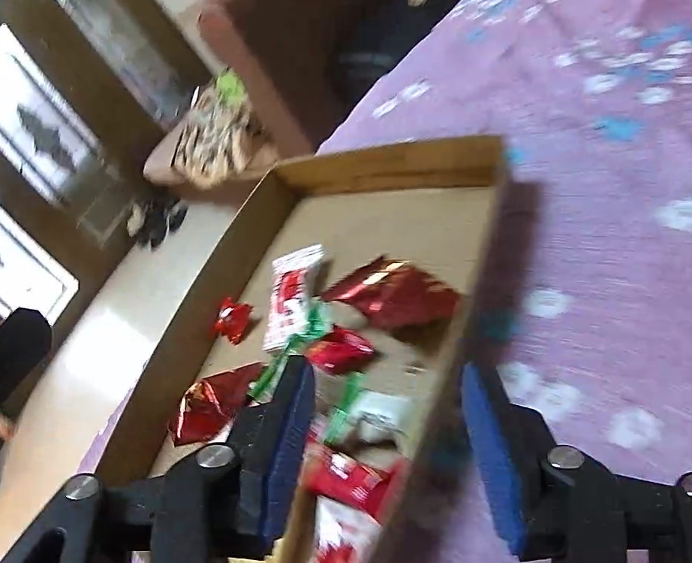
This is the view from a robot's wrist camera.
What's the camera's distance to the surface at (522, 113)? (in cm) It's about 31.9 centimetres away.
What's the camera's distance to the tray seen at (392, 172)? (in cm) It's about 32.7 centimetres away.
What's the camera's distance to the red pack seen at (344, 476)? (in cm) It's about 19.9 centimetres away.
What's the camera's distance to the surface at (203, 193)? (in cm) It's about 243.4 centimetres away.
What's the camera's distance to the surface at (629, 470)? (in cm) It's about 15.1 centimetres away.
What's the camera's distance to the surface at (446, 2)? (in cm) It's about 132.7 centimetres away.
